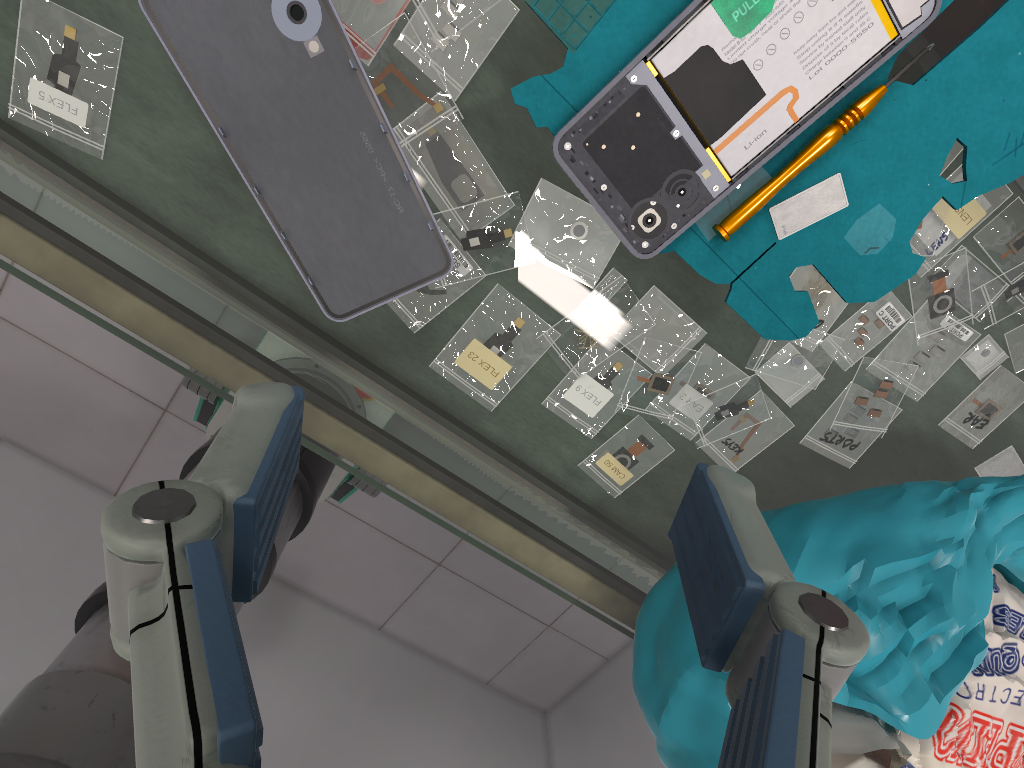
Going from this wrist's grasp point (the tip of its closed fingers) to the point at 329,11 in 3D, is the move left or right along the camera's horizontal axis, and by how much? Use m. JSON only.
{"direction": "left", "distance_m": 0.076}

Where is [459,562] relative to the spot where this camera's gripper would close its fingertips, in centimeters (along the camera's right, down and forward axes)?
(-14.5, 48.1, 141.5)

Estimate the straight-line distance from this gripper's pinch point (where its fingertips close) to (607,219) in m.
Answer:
0.181

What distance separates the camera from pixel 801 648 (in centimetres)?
8.2

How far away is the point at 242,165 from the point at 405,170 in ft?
0.252

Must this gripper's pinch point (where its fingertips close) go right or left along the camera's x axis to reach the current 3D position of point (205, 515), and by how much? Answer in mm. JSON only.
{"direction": "left", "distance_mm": 41}

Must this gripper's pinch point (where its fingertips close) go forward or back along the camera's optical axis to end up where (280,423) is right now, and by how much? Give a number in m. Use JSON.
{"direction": "back", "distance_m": 0.019}

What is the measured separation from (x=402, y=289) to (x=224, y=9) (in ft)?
0.456

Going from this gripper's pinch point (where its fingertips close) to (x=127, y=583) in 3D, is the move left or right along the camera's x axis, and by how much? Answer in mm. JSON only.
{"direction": "left", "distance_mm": 50}

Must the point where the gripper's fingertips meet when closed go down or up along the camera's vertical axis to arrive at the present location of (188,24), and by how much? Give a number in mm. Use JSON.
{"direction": "up", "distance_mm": 178}

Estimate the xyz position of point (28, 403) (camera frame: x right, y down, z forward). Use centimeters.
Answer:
(-115.8, 4.7, 130.6)

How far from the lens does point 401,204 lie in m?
0.268

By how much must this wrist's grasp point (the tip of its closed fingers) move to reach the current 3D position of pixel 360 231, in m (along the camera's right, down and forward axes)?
(-0.073, -0.099, 0.148)

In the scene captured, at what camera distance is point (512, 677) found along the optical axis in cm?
173.6

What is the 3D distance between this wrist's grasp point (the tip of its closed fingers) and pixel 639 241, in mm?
186

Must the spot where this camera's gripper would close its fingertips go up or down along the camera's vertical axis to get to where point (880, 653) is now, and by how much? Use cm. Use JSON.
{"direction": "down", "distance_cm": 10.7}

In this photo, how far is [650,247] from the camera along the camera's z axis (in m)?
0.273

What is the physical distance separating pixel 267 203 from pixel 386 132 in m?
0.069

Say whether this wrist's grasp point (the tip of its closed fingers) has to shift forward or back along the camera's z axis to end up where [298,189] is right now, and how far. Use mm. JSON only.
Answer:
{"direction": "forward", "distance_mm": 139}

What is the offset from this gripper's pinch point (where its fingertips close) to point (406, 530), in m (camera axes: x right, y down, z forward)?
(-0.285, 0.378, 1.365)
